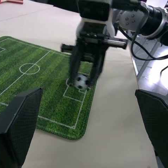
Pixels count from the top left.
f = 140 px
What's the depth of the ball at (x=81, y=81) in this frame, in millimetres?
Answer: 190 millimetres
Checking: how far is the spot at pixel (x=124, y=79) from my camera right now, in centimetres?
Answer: 28.1 centimetres
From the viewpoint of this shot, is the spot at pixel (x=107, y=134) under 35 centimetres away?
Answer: yes
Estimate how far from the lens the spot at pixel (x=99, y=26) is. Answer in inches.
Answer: 8.0 inches
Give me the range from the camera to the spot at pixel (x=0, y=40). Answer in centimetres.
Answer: 29.5 centimetres
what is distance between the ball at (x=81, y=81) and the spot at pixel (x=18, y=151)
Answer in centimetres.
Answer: 13.4 centimetres
